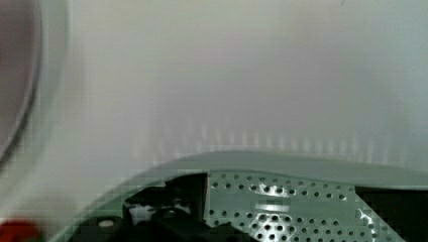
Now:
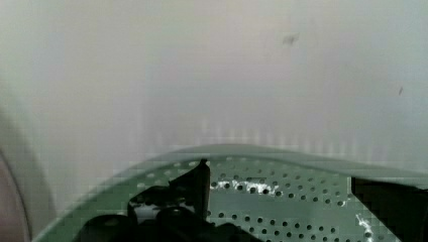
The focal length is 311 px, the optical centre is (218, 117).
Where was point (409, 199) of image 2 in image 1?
on the gripper
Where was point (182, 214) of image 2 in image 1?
on the gripper
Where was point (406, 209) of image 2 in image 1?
on the gripper
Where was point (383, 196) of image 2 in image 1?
on the gripper
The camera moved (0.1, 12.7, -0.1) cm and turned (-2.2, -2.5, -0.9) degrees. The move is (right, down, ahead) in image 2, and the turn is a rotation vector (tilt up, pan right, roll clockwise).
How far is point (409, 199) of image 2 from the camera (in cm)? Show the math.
In image 1: it moves with the camera, so can't triangulate
Depth by eye ≈ 12.3 cm
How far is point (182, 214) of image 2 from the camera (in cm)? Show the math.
In image 1: it moves with the camera, so can't triangulate
Depth by eye ≈ 10.3 cm
